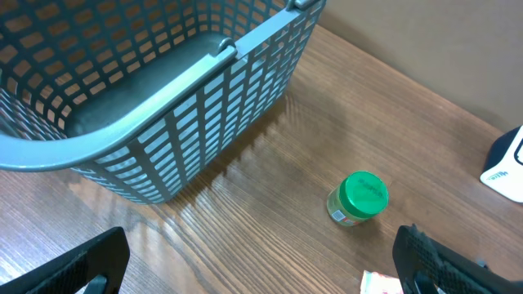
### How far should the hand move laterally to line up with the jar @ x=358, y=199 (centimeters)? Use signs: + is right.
13.6

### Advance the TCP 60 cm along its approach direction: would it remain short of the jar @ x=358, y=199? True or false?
false

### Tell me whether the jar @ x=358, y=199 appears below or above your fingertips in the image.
above

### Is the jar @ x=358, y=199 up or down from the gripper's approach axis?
down

